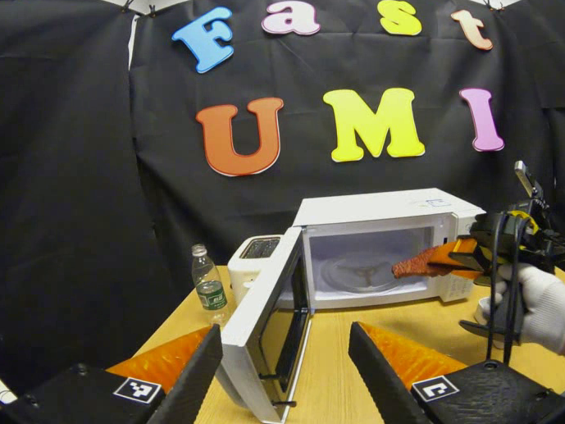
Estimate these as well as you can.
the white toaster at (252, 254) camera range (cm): 57.8
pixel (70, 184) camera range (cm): 59.1
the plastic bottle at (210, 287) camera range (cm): 50.5
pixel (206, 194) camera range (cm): 87.2
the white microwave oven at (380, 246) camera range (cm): 68.2
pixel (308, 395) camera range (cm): 31.6
